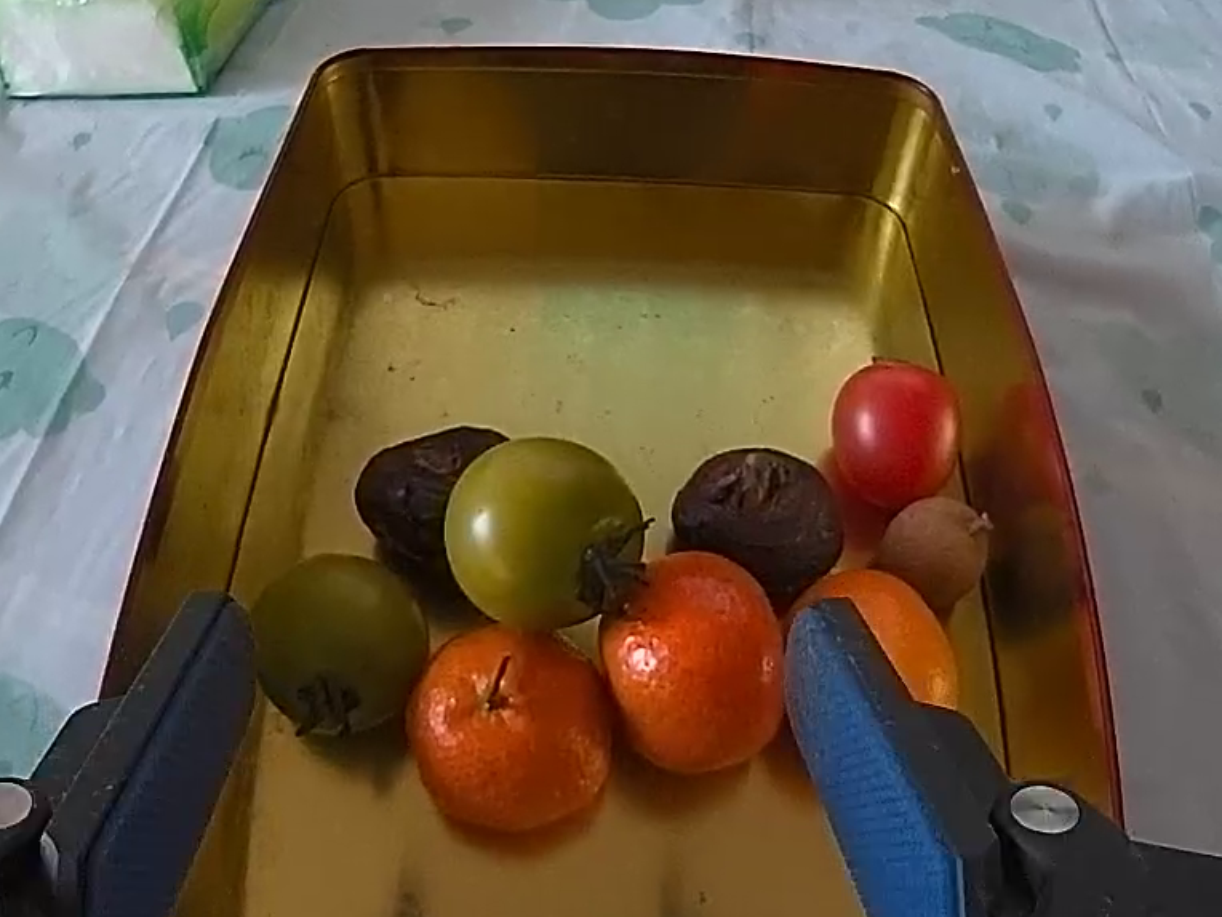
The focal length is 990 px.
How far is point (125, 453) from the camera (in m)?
0.241
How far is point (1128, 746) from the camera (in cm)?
18.0
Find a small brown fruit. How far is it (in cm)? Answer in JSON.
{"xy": [933, 541], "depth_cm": 19.6}
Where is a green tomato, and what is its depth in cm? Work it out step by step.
Location: (543, 520)
Edge pixels: (483, 610), (596, 453)
Size in the image = sqrt((596 - 483)^2 + (610 - 453)^2) = 193 px
Physical size: about 3.4 cm
Distance = focal length * physical size / size in the image = 990 * 3.4 / 193 = 17.4 cm
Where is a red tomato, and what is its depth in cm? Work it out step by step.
Location: (890, 412)
Edge pixels: (894, 360), (894, 508)
Size in the image = 508 - 360 = 148 px
Physical size: about 3.4 cm
Distance = focal length * physical size / size in the image = 990 * 3.4 / 148 = 22.7 cm
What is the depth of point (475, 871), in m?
0.175
